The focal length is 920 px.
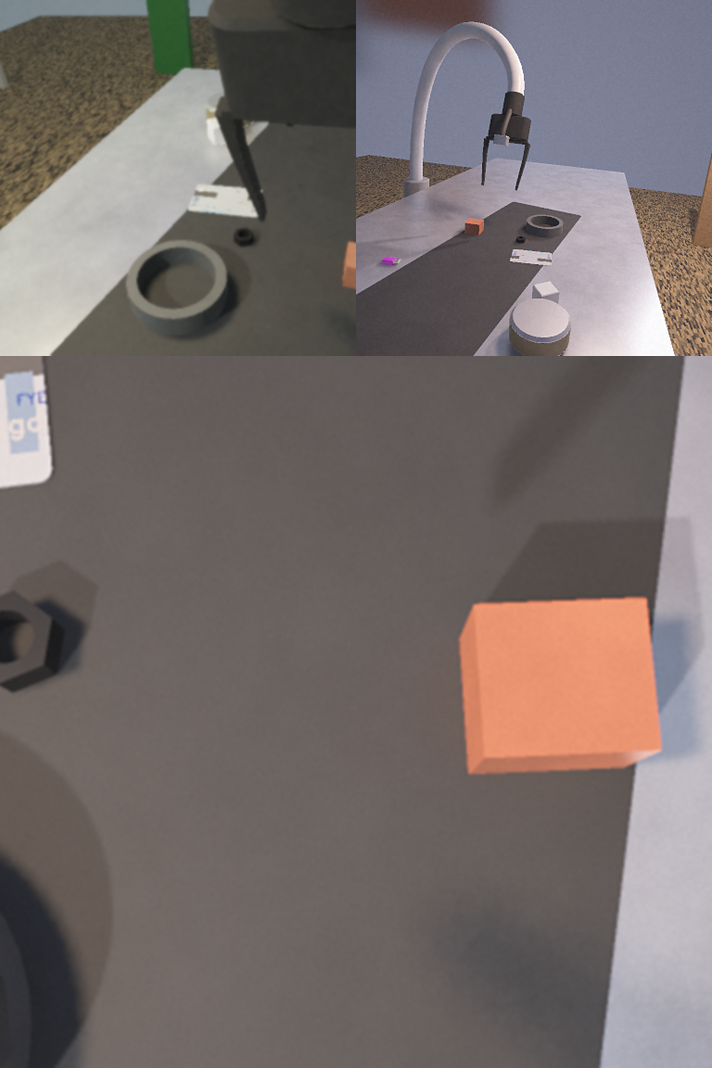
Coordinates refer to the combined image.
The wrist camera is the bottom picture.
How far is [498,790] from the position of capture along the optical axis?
213mm

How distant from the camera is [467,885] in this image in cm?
20.9

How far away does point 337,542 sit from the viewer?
0.225m

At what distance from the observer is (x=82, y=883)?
209 mm

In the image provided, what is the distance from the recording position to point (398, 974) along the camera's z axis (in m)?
0.205

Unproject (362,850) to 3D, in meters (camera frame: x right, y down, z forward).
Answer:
(0.001, 0.032, 0.211)

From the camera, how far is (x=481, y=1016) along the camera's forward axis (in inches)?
8.02

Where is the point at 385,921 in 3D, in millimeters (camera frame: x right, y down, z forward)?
(7, 48, 208)

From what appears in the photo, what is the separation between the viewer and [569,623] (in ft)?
0.633

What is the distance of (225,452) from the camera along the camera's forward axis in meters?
0.229

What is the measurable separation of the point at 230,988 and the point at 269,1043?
0.049 feet
